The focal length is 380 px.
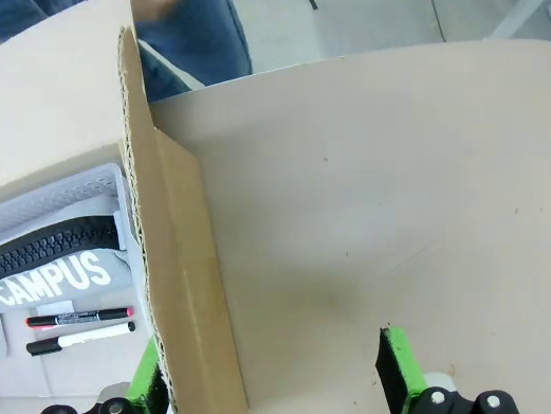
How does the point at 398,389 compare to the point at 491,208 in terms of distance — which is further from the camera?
the point at 491,208

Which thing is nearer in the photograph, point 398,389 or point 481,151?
point 398,389

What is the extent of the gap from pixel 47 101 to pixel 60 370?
0.276m

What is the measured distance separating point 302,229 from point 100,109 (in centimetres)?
19.3

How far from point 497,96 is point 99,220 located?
1.272 feet

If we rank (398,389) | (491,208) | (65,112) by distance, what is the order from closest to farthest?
(398,389) < (65,112) < (491,208)

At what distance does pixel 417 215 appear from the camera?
32.5 cm

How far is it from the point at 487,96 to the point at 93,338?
18.00 inches

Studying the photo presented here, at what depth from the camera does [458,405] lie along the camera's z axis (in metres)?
0.091

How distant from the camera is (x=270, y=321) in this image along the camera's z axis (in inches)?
12.89

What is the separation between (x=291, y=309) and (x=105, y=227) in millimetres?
174

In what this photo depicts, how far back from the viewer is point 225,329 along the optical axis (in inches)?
12.07

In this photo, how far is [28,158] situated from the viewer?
0.844 feet

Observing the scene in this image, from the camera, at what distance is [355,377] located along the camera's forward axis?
0.315 m

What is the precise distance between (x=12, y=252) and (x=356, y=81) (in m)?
0.352

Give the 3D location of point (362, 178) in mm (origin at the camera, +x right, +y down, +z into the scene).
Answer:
(77, -26, 333)

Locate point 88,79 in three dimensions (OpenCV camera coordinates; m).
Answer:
(-0.138, -0.097, 0.252)

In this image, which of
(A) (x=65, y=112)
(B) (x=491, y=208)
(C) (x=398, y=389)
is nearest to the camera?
(C) (x=398, y=389)

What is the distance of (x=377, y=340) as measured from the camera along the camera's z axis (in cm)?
31.7

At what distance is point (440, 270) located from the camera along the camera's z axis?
12.53 inches

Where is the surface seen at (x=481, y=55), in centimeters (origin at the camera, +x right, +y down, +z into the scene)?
(21.2, -15.8, 33.4)

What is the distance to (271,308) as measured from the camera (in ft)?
1.077
